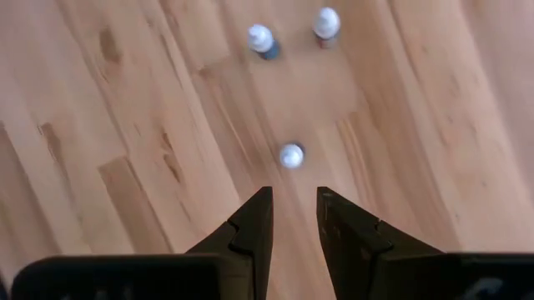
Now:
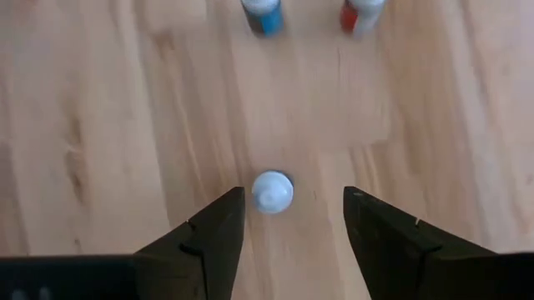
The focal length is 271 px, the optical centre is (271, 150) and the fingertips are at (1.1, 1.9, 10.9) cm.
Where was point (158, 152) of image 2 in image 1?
[218, 144]
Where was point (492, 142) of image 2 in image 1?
[422, 96]
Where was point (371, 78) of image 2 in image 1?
[340, 72]
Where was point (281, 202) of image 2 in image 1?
[297, 161]
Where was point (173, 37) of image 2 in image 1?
[212, 70]
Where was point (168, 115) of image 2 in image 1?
[218, 120]
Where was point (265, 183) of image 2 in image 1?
[286, 152]
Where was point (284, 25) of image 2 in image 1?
[280, 51]
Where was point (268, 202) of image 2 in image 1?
[289, 161]
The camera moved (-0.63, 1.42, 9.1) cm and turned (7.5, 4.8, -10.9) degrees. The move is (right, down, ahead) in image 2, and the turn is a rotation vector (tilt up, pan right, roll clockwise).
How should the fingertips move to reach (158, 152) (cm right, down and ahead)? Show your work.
In image 1: (218, 144)
Lens distortion: small
Corrected for the turn = (218, 144) rotated by (-7.5, -4.8, 10.9) degrees = (193, 167)
Disparity in x = 193 - 158 = 35 px
Pixels from centre = 193 - 271 = -78 px
Depth = (focal length * move right - pixels from centre * move ahead) / disparity = (271 * (-0.63) - (-78) * 9.1) / 35 = (-170.73 - (-709.8)) / 35 = 539.07 / 35 = 15.4 cm
Right of the camera = (x - centre x) * depth / focal length = (158 - 271) * 15.4 / 271 = -6.4 cm
Down from the camera = (y - centre y) * depth / focal length = (152 - 150) * 15.4 / 271 = 0.1 cm
From the fingertips = (right, down, depth) - fingertips = (-6.4, 0.1, 15.4) - (1.1, 1.9, 10.9) = (-7.5, -1.8, 4.5) cm
Between the fingers? no
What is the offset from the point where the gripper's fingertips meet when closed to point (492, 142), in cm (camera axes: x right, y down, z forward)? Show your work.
In image 1: (422, 96)
Lens distortion: small
Corrected for the turn = (422, 96) rotated by (-7.5, -4.8, 10.9) degrees = (396, 159)
Disparity in x = 396 - 492 = -96 px
Pixels from centre = 396 - 271 = 125 px
Depth = (focal length * move right - pixels from centre * move ahead) / disparity = (271 * (-0.63) - 125 * 9.1) / (-96) = (-170.73 - 1137.5) / (-96) = -1308.23 / (-96) = 13.6 cm
Right of the camera = (x - centre x) * depth / focal length = (492 - 271) * 13.6 / 271 = 11.1 cm
Down from the camera = (y - centre y) * depth / focal length = (142 - 150) * 13.6 / 271 = -0.4 cm
From the fingertips = (right, down, depth) - fingertips = (11.1, -0.4, 13.6) - (1.1, 1.9, 10.9) = (10.0, -2.3, 2.7) cm
Between the fingers? no
